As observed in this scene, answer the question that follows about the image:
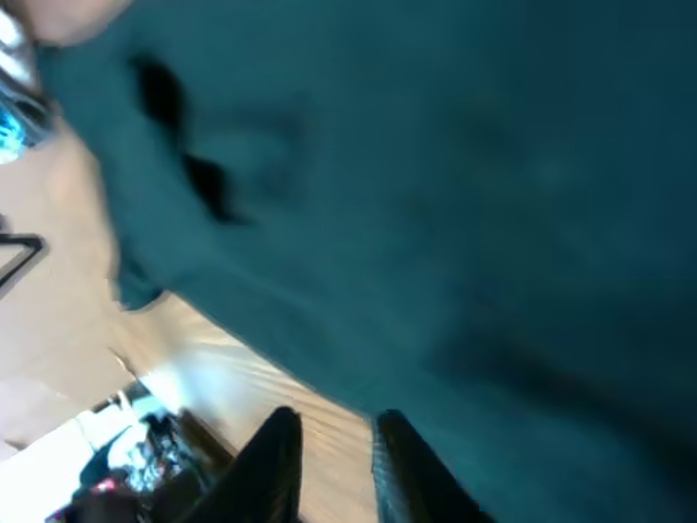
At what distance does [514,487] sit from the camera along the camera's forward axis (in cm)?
14.4

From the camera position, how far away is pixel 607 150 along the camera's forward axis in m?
0.085

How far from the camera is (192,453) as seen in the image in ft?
1.711

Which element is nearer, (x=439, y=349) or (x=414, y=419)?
(x=439, y=349)

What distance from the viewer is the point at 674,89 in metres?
0.074

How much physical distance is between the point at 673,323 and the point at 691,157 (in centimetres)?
3.1

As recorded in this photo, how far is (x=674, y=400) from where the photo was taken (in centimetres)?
9.3

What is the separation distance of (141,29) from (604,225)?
206 millimetres

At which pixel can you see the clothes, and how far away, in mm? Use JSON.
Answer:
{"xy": [485, 189], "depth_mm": 109}

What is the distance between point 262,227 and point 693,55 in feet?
0.474

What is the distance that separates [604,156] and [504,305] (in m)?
0.044

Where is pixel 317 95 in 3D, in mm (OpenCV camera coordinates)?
(-10, -50, 141)

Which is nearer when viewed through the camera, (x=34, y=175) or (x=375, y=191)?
(x=375, y=191)

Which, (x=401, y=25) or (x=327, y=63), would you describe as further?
(x=327, y=63)

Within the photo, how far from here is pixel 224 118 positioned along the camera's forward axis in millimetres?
185

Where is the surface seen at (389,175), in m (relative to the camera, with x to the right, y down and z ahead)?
(0.011, -0.024, 0.130)

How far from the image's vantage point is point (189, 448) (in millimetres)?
533

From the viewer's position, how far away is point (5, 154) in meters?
0.560
